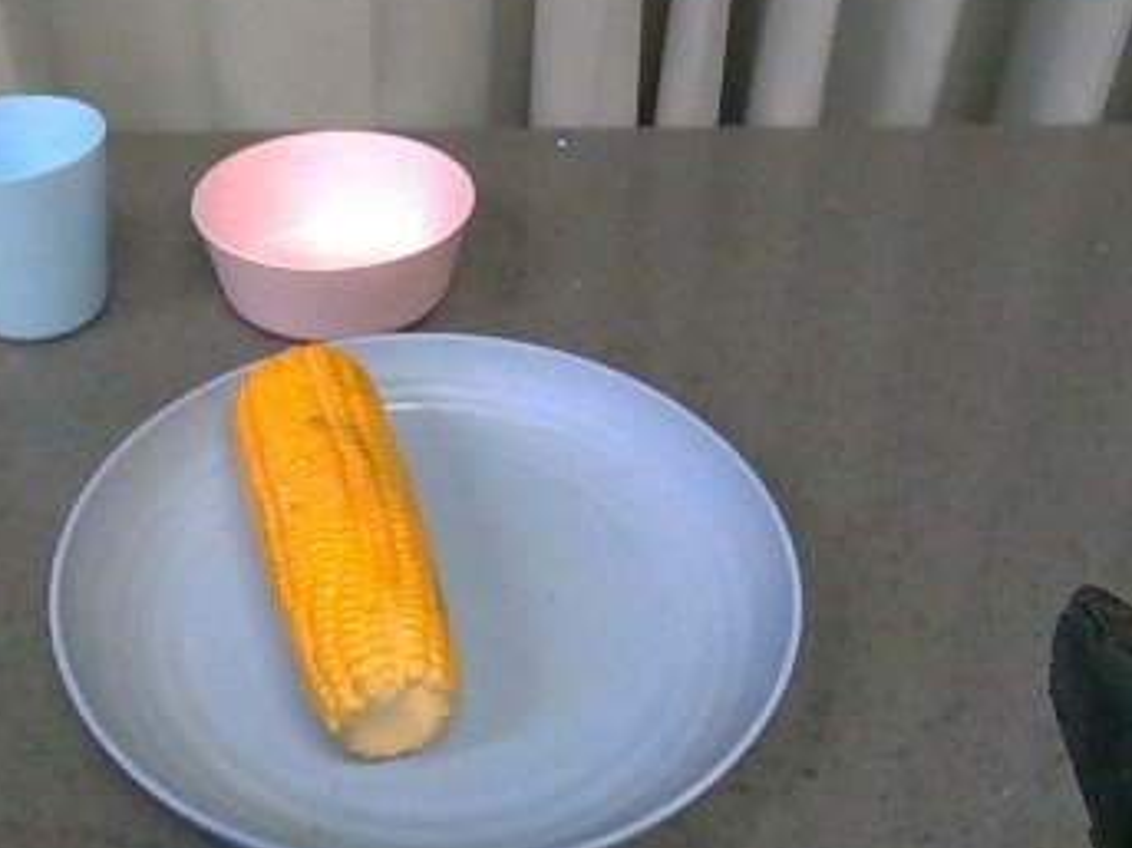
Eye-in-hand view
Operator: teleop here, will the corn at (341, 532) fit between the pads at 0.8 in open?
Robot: no
